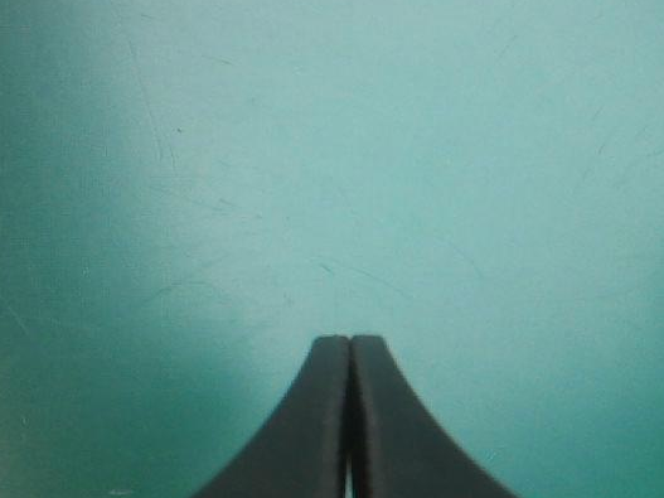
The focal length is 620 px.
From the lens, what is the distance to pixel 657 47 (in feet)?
1.253

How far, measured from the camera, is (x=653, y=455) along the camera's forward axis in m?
0.335

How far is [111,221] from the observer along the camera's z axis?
0.301 metres

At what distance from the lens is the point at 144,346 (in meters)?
0.295

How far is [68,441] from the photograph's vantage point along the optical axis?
0.283 m

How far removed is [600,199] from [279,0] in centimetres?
21.4

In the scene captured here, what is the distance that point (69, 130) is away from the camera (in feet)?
0.999

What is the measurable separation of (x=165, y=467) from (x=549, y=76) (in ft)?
0.967

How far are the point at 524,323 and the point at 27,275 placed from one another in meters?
0.247

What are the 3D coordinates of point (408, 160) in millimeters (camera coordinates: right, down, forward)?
(42, -48, 337)

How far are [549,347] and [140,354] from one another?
208mm

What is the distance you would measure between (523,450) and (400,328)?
3.45 inches

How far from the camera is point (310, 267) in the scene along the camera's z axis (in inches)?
12.45

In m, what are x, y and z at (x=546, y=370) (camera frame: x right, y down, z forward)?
(0.113, 0.064, 0.331)

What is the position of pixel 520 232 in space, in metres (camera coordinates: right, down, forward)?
(0.104, -0.009, 0.342)

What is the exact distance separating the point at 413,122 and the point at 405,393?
10.45 inches

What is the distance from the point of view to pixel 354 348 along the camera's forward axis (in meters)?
0.110

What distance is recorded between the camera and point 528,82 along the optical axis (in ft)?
1.181
